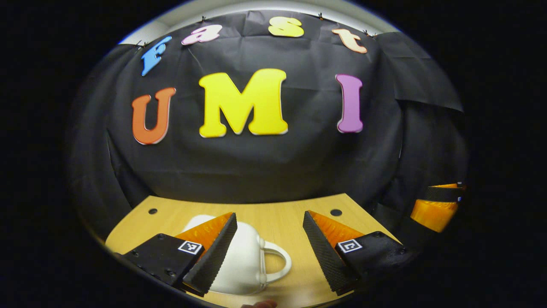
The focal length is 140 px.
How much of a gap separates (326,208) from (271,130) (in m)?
0.444

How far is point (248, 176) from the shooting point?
0.550 metres

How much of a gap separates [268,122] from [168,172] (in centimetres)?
52.4

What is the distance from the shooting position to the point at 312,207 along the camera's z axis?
0.547 metres

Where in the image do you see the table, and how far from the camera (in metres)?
[277, 222], 0.465 metres

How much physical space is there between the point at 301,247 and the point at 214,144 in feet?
1.712

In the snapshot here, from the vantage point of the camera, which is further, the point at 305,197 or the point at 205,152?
the point at 305,197

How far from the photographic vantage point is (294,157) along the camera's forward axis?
1.809 feet

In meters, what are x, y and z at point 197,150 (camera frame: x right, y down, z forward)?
(-0.306, -0.027, 0.499)

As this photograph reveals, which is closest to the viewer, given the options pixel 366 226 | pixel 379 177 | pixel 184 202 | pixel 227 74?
pixel 366 226

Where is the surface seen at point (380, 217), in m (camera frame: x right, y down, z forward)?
(0.552, 0.353, 0.467)

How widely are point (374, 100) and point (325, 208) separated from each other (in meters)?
0.665

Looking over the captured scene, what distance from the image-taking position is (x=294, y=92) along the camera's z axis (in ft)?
1.594

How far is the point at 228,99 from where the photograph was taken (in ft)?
1.531

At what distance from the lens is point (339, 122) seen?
0.532 meters

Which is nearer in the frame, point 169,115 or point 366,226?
point 366,226

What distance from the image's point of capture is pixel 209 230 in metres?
0.092

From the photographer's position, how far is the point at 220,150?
510 millimetres

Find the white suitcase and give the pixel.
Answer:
[245,256]
